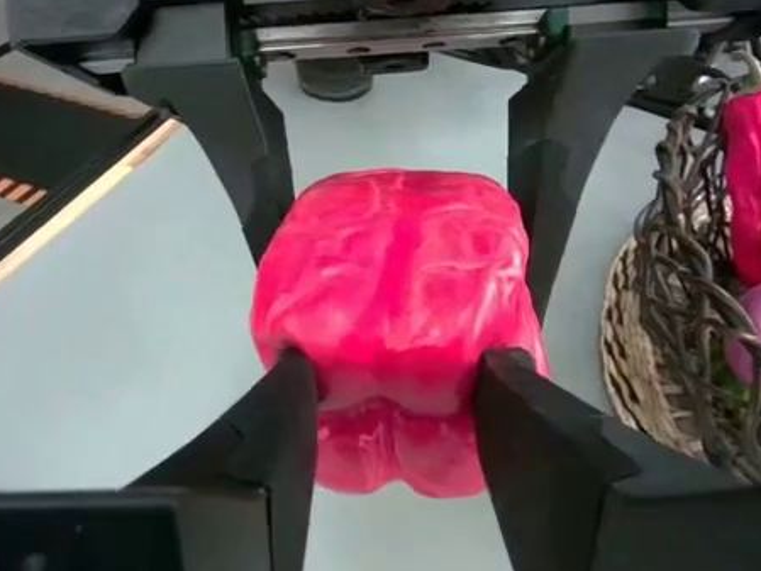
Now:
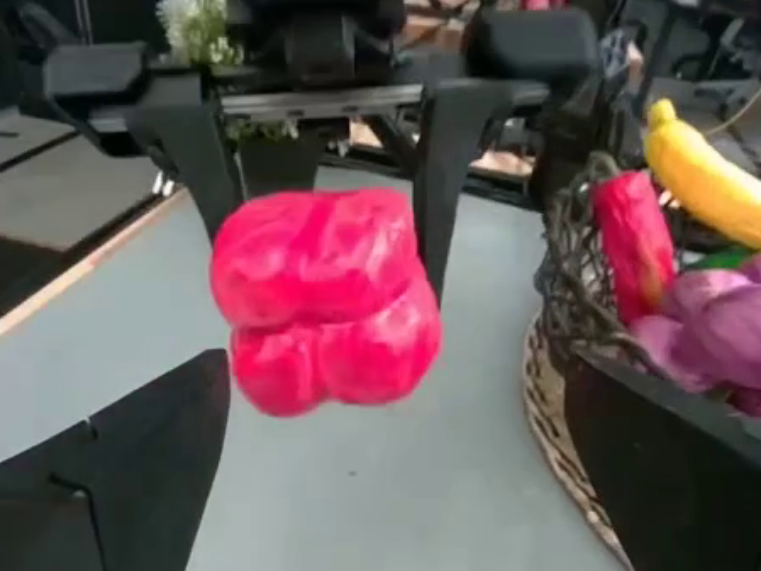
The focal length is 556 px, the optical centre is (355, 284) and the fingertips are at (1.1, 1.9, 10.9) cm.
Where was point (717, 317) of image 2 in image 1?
out of view
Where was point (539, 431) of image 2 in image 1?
[615, 394]
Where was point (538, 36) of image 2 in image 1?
out of view
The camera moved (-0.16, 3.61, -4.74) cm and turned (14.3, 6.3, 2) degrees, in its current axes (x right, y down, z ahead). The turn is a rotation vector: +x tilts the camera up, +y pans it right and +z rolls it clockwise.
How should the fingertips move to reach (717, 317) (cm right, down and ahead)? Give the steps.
Match in image 1: out of view, so can't triangulate
Depth ≈ 23.6 cm
Right of the camera ≈ 15.6 cm
Down from the camera ≈ 1.4 cm
From the fingertips = (right, down, depth) - fingertips = (15.6, 1.4, 23.6) - (1.1, 1.9, 10.9) = (14.5, -0.5, 12.7) cm
Between the fingers? no
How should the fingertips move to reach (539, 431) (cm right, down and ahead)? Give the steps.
Match in image 1: (615, 394)
Lens distortion: small
Without the rotation = (615, 394) rotated by (-14.3, -6.3, -2) degrees = (568, 531)
Parallax in y = 531 - 431 = 100 px
Pixels from centre = 531 - 284 = 247 px
Depth = (focal length · move down - pixels from centre · move ahead) / parallax = (556 · 3.61 - 247 · (-4.74)) / 100 = (2007.16 - (-1170.78)) / 100 = 3177.94 / 100 = 31.8 cm
Right of the camera = (x - centre x) · depth / focal length = (539 - 355) · 31.8 / 556 = 10.5 cm
Down from the camera = (y - centre y) · depth / focal length = (431 - 284) · 31.8 / 556 = 8.4 cm
From the fingertips = (right, down, depth) - fingertips = (10.5, 8.4, 31.8) - (1.1, 1.9, 10.9) = (9.4, 6.5, 20.9) cm
Between the fingers? no
